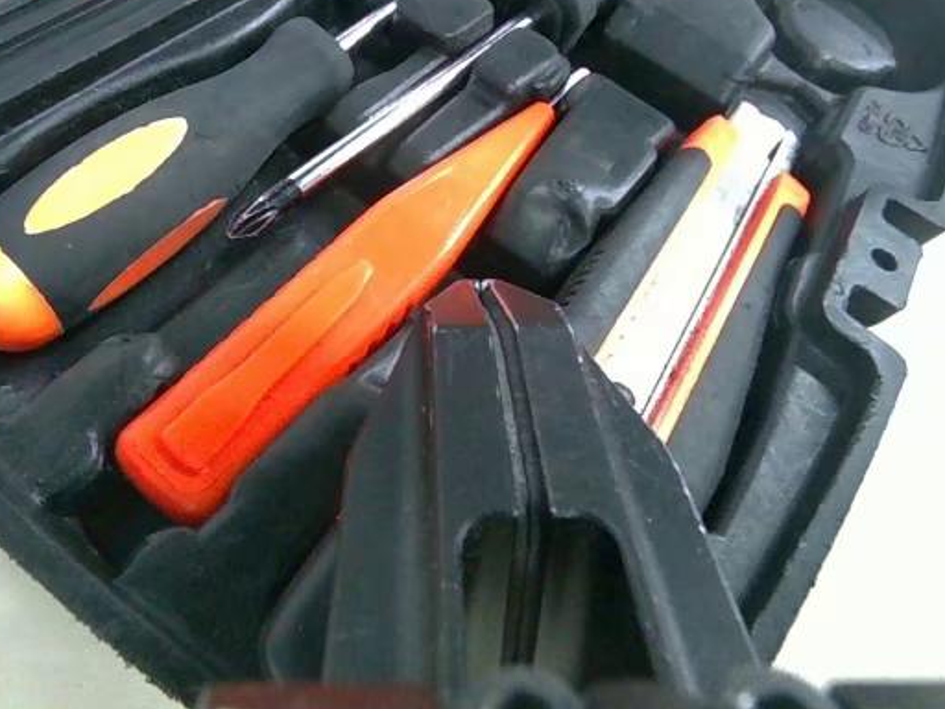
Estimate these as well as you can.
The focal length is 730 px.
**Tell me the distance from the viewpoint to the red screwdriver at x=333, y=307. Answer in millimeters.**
about 112 millimeters

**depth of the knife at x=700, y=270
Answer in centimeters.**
about 12.7 centimeters

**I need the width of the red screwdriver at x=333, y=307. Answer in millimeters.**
about 17 millimeters

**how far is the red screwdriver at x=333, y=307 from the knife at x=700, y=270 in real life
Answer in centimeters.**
about 6.5 centimeters

